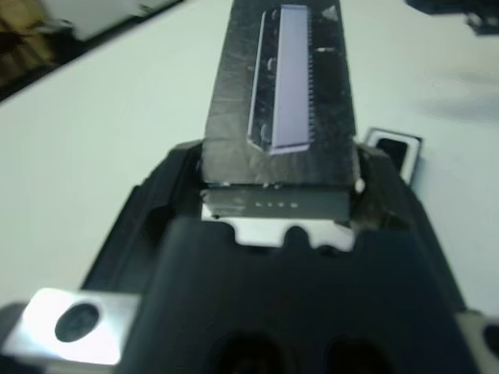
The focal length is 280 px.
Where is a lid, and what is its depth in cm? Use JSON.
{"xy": [281, 85], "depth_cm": 11.3}
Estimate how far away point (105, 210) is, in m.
0.270
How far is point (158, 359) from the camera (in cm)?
3.9
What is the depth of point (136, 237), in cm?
6.8
